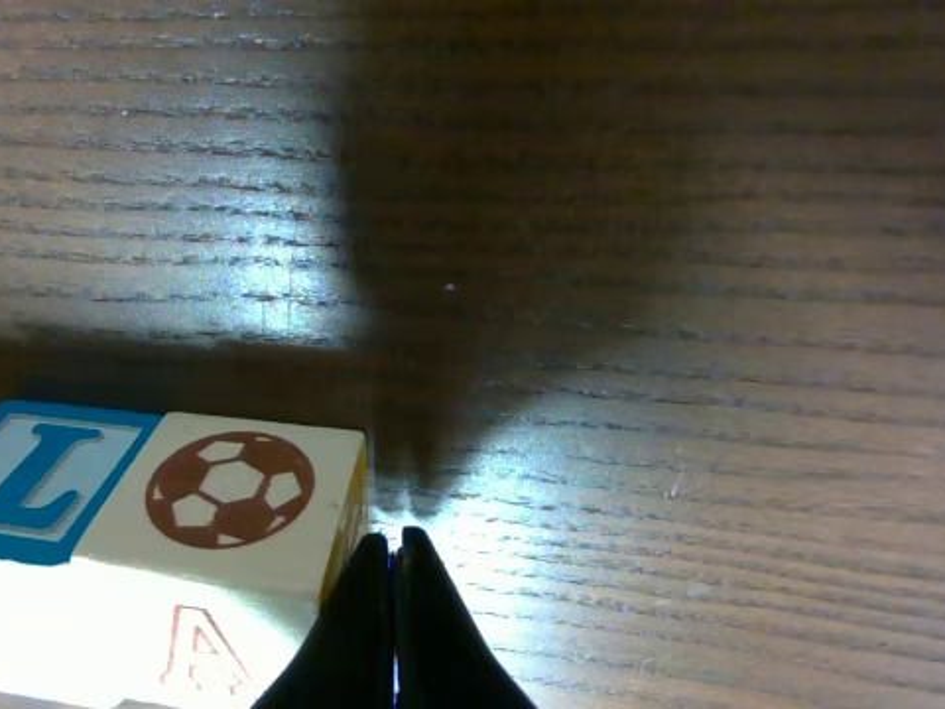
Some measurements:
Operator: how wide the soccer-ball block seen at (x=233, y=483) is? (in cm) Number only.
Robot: 2.1
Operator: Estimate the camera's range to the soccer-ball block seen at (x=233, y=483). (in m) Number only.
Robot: 0.084
